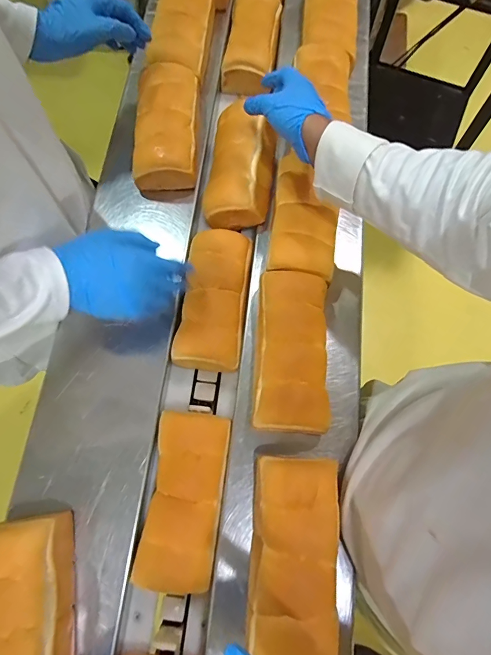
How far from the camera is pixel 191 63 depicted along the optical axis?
0.620m

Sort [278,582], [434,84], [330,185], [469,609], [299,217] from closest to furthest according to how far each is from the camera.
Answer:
[469,609], [278,582], [330,185], [299,217], [434,84]

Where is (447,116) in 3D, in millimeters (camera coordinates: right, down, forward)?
(792, -826, 1546)

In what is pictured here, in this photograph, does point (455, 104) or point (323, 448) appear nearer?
point (323, 448)

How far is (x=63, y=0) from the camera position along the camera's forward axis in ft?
1.591

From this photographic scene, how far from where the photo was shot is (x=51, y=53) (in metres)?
0.502

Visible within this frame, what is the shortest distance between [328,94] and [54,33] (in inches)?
14.52

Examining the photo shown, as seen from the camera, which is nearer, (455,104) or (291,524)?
(291,524)

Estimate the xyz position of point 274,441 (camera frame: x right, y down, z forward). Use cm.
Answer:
(3.6, 14.1, 48.9)

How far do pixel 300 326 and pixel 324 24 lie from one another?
0.521m

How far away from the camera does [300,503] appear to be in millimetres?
401

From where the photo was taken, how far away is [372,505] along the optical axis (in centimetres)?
37.4

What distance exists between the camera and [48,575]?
405mm

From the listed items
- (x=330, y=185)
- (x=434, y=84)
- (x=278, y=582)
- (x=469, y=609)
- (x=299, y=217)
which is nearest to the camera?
(x=469, y=609)

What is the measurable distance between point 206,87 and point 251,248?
0.983ft

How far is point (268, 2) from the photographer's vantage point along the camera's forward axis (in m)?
0.704

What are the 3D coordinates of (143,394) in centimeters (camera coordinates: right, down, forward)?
(-22.3, 14.7, 86.4)

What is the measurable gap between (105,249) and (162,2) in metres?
0.513

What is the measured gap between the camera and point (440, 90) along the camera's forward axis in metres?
1.519

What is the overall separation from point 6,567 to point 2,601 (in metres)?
0.029

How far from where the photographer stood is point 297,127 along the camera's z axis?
43.7cm

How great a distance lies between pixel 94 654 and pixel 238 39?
0.903m

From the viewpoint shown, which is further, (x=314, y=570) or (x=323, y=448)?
(x=323, y=448)
